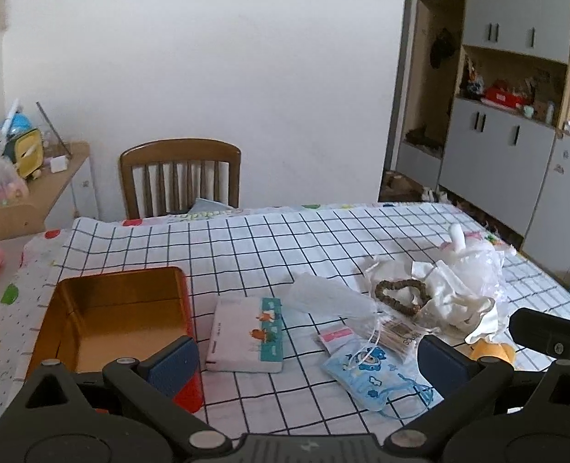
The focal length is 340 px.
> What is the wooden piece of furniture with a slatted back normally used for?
Sitting on
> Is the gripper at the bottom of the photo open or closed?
The gripper is open, with its dark fingers spread wide apart.
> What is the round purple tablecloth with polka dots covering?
The cloth is white with a dark grid pattern, not purple with polka dots, and it covers a table.
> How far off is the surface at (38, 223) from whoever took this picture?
61.5 centimetres.
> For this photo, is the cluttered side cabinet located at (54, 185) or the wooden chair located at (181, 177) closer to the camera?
The cluttered side cabinet.
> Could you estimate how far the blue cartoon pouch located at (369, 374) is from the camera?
34.6 centimetres.
